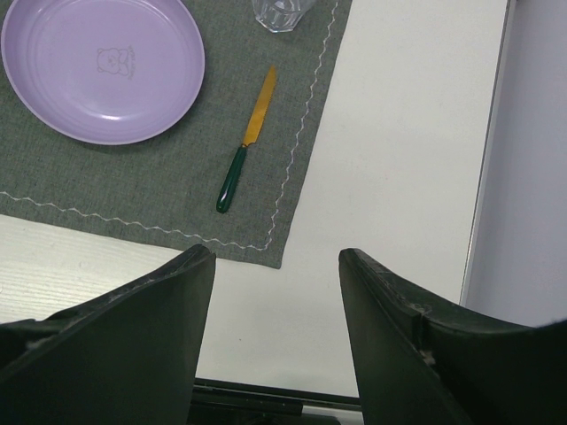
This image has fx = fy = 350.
Query: teleop check: sideways distance from claw to the purple plate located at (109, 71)?
Result: left: 19.1 cm
Query: State the lateral offset of the knife with respect to the gripper tips.
Result: left: 2.8 cm
Query: How far does the hand need to go straight ahead to be even with the knife?
Result: ~27.6 cm
Query: Measured only along the gripper's pointing direction, how far away from the fingertips is the purple plate?
Result: ~28.5 cm
